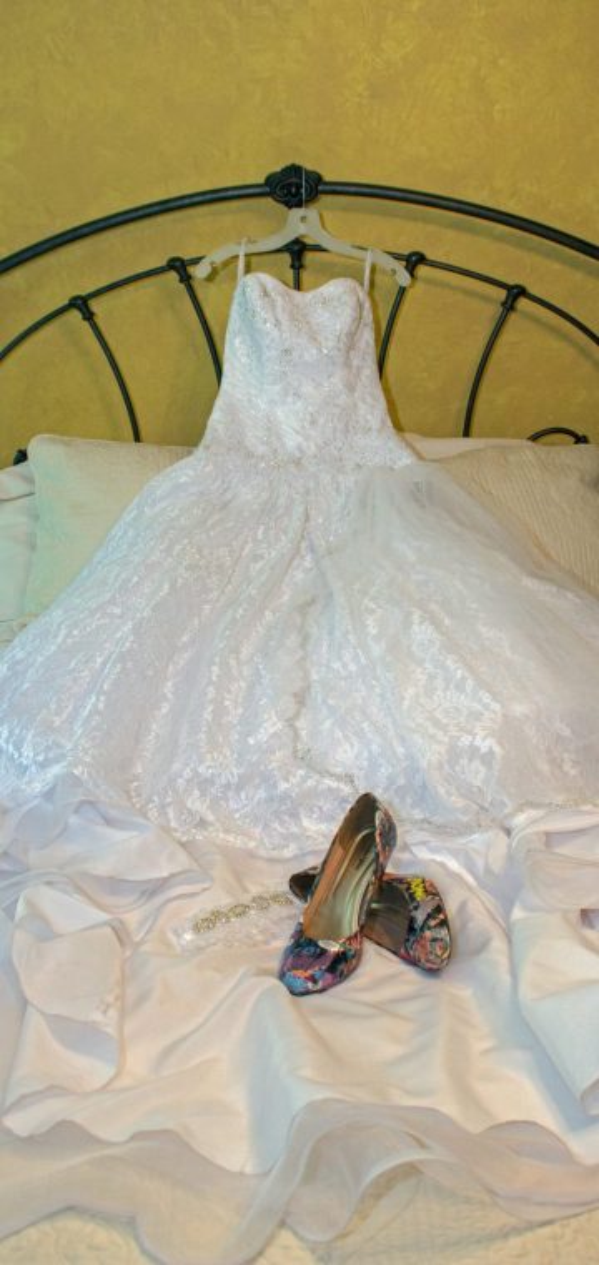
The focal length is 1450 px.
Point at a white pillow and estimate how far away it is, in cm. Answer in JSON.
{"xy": [82, 503], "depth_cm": 261.1}
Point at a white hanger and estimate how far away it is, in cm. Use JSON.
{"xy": [301, 230], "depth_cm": 275.7}
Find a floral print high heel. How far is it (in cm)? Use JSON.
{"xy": [340, 901], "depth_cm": 187.8}
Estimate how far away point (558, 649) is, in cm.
216.2
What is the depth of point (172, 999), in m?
1.763
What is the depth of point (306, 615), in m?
2.314
